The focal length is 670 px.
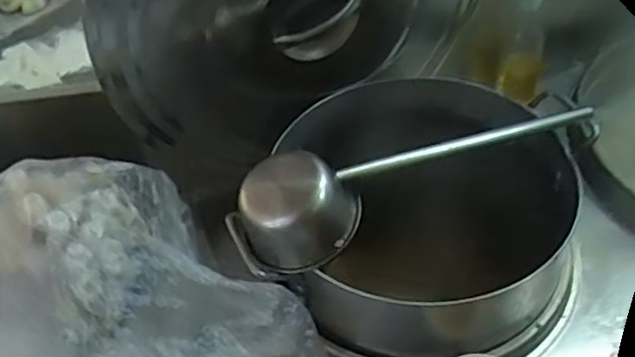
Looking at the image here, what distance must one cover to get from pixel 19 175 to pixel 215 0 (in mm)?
433

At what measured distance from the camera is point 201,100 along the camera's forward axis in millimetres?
904

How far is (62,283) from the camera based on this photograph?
1.932 feet

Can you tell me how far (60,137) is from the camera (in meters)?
1.000

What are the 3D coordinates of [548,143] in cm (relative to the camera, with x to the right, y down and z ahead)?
(27.3, -4.1, 78.7)

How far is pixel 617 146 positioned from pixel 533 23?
0.248 meters

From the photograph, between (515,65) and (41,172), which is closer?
(41,172)

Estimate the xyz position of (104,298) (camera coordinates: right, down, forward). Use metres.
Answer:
(-0.195, 0.109, 0.607)

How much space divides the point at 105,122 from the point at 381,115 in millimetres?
403

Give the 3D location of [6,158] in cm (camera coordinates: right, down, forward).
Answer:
(-47.8, -3.1, 102.2)

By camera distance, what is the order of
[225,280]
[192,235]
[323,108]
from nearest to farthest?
[225,280] → [192,235] → [323,108]

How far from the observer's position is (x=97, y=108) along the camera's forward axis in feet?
3.135

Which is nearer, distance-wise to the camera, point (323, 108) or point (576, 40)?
point (323, 108)

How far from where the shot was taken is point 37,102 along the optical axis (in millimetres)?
943

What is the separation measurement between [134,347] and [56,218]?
0.146 meters

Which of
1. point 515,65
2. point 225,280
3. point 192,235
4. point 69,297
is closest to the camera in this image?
point 69,297

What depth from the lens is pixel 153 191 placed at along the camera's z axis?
2.442 ft

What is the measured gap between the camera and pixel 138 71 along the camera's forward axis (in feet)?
2.677

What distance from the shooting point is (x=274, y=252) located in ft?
2.378

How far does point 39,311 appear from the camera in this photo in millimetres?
587

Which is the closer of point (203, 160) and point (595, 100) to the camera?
point (203, 160)

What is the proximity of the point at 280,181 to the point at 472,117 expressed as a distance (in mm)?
387
